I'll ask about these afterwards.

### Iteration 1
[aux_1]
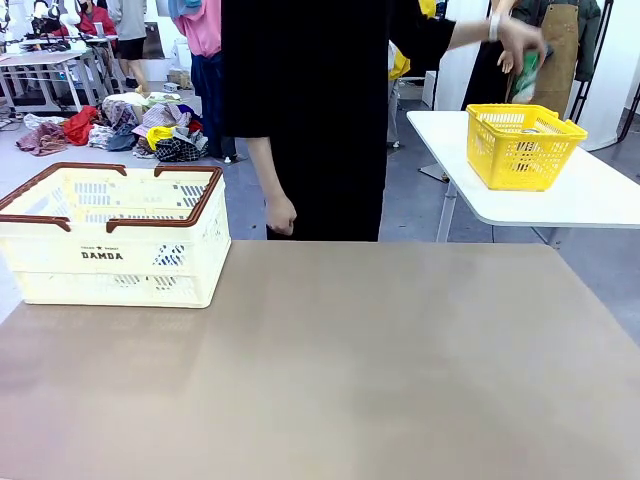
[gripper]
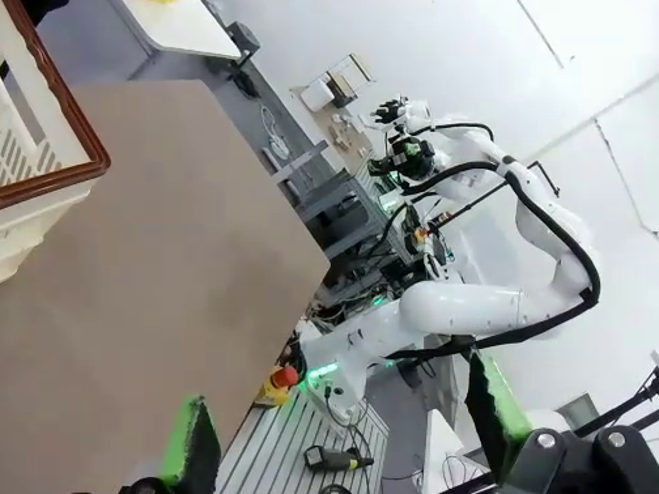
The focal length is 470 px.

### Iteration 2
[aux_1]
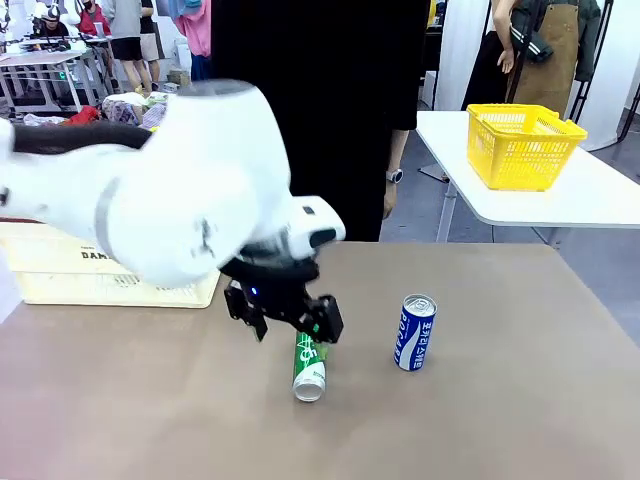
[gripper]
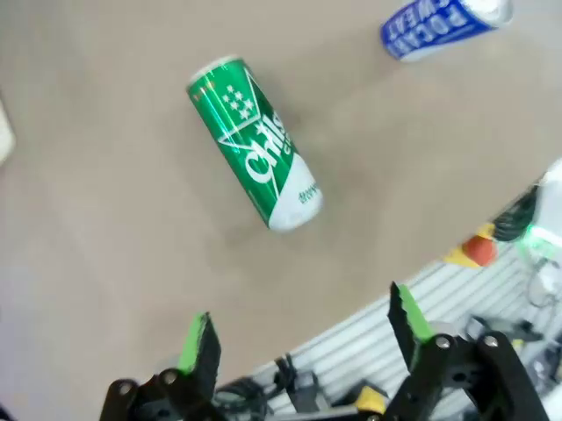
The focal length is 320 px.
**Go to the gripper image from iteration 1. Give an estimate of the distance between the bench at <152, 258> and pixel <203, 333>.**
Measured point to point, the bench at <152, 258> and pixel <203, 333> are 137 mm apart.

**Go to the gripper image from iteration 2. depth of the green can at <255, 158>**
Measured from the camera, the green can at <255, 158> is 223 mm away.

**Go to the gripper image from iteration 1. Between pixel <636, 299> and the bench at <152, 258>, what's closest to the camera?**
Weighing pixel <636, 299> against the bench at <152, 258> for camera distance, the nearer is the bench at <152, 258>.

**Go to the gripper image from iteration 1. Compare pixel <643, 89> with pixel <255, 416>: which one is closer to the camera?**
Between pixel <643, 89> and pixel <255, 416>, the one more in the foreground is pixel <255, 416>.

